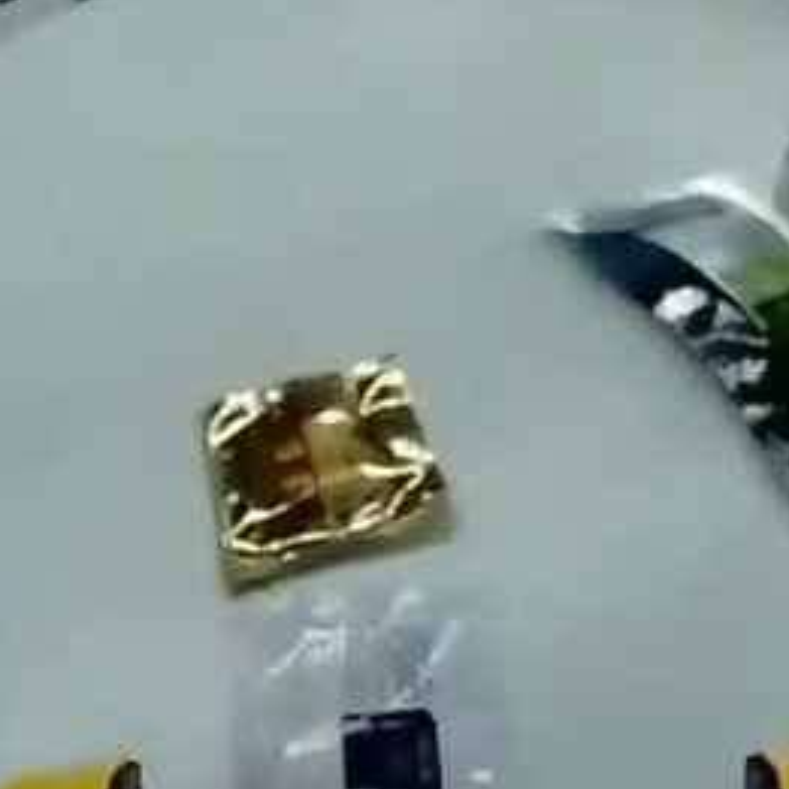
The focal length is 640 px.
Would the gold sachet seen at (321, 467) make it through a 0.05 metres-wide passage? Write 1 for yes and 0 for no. 0
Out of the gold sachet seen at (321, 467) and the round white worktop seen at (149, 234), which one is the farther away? round white worktop
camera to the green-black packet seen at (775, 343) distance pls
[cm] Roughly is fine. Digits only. 20
